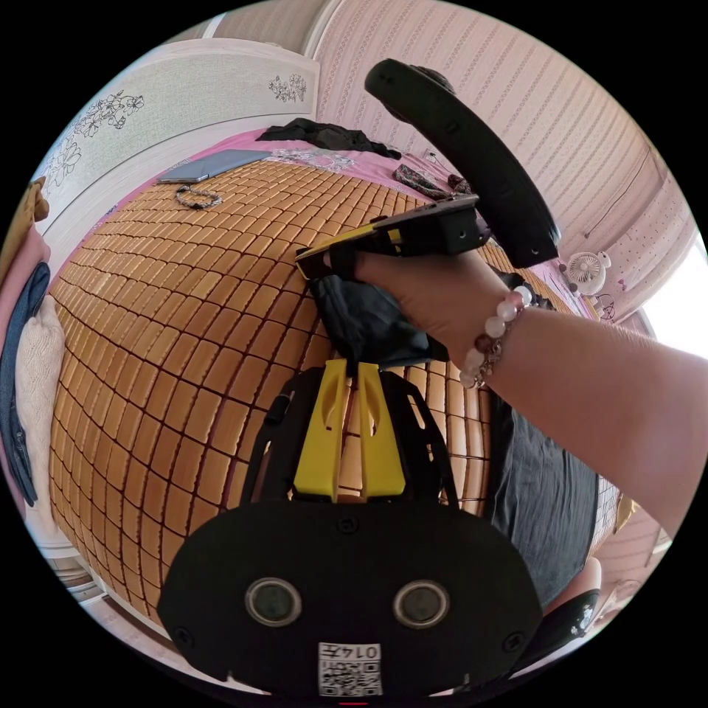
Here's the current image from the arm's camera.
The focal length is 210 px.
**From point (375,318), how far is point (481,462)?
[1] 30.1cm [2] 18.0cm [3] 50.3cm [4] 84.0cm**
[2] 18.0cm

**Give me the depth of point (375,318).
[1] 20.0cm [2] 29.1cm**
[1] 20.0cm

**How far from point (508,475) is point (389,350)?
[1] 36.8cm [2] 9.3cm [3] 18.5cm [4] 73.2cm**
[3] 18.5cm

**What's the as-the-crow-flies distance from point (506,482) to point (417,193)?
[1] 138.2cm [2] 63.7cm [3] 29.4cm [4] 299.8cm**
[2] 63.7cm

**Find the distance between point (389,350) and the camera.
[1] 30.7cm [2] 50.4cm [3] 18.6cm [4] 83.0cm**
[3] 18.6cm

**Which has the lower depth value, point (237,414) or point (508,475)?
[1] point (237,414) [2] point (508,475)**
[1] point (237,414)

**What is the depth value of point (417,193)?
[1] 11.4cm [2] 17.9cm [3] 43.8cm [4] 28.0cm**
[3] 43.8cm

